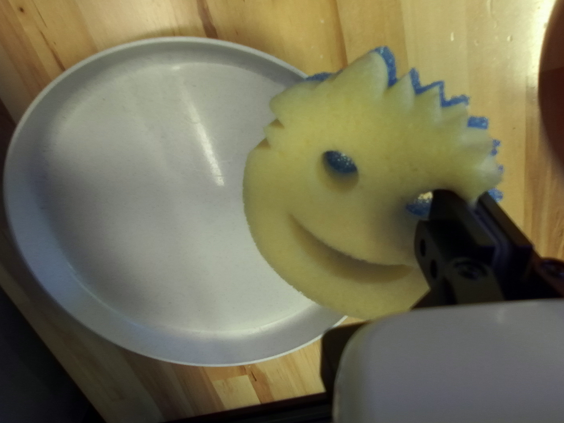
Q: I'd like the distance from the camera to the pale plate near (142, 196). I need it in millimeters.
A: Roughly 290mm
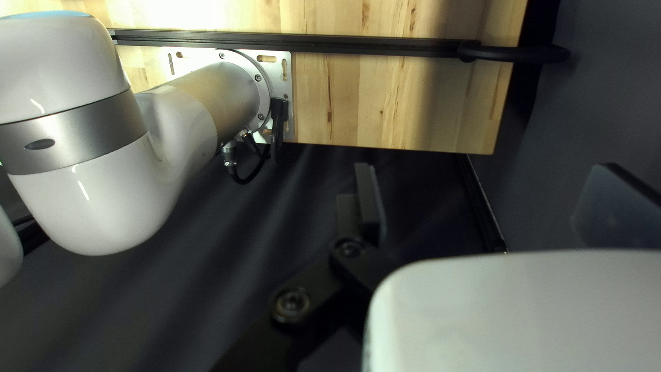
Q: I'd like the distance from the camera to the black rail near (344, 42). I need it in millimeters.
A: Roughly 471mm
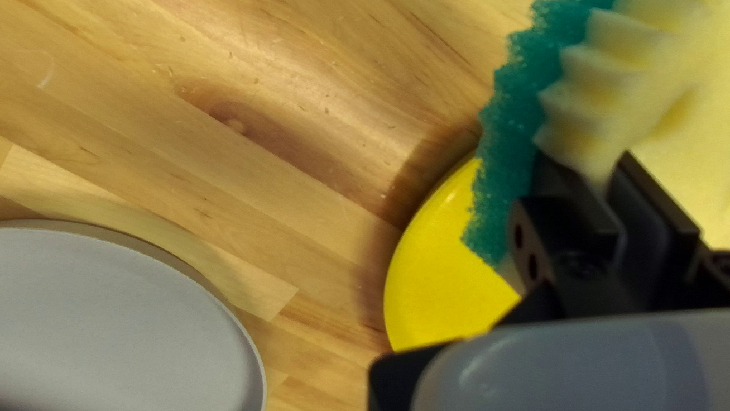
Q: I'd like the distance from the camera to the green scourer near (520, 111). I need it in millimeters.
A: Roughly 151mm
